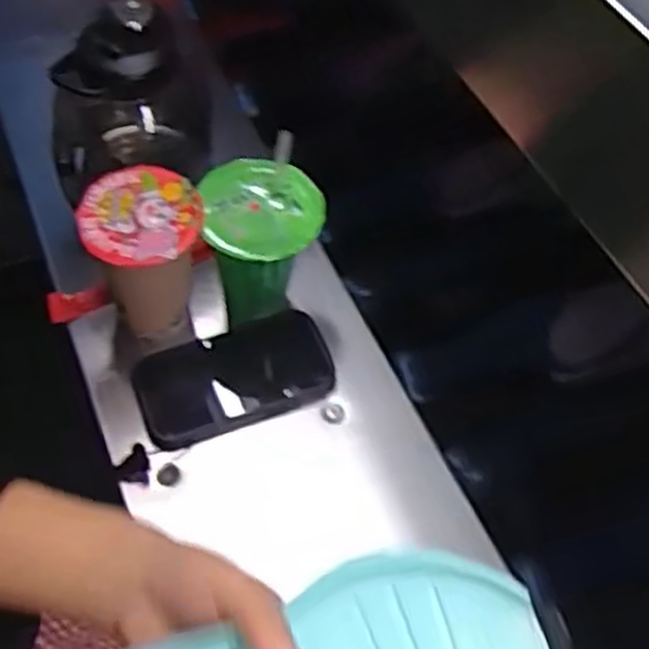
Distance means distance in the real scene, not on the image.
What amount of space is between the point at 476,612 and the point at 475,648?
0.01 m

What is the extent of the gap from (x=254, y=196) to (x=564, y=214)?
1.119 feet

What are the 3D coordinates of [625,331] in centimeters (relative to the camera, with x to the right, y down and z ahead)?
(25.3, 0.3, 72.2)

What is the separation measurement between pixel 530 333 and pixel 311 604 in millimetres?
454

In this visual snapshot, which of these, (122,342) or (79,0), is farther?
(79,0)

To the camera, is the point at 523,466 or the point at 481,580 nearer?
the point at 481,580

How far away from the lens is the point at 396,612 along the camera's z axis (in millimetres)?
388

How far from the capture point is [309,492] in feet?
2.12

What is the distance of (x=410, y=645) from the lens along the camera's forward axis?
38.6 cm

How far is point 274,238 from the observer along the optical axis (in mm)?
594

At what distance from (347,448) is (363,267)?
258 millimetres

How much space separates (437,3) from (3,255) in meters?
0.96

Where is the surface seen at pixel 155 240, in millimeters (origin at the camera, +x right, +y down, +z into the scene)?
(-122, -60, 580)

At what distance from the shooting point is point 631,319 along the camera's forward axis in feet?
2.37

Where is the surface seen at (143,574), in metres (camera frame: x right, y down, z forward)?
(-0.088, 0.120, 0.407)

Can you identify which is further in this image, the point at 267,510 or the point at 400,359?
the point at 400,359

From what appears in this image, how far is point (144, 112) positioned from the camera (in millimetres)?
620

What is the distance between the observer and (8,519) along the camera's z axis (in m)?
0.42

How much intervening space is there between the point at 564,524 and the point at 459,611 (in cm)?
36.1

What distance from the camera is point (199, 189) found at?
61.7 centimetres

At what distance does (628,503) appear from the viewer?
2.327 feet

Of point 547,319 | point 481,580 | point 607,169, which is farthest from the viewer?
point 547,319

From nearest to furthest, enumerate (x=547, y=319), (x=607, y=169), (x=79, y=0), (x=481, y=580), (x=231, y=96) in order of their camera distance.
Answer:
(x=481, y=580) → (x=607, y=169) → (x=547, y=319) → (x=231, y=96) → (x=79, y=0)
